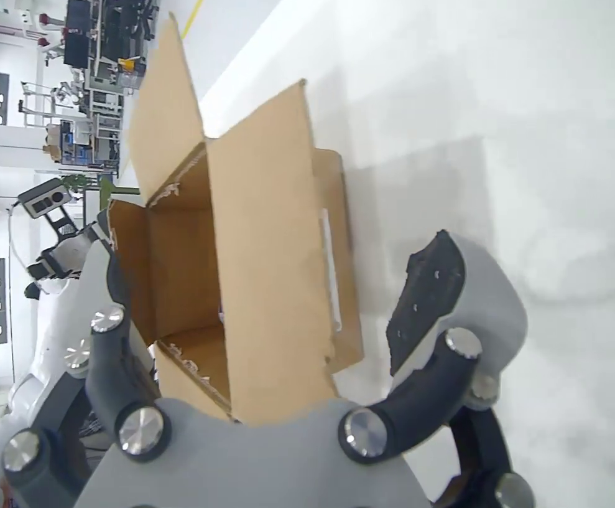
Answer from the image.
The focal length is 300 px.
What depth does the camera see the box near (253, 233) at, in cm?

19.9 centimetres.

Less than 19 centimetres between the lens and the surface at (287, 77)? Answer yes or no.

no

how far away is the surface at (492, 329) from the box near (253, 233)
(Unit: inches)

About 5.9 inches.

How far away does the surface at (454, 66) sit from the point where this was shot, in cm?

It's 23.2 centimetres away.

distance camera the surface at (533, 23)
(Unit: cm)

It's roughly 18.8 centimetres from the lens.

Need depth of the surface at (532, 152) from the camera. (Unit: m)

Somewhere near 0.205 metres.

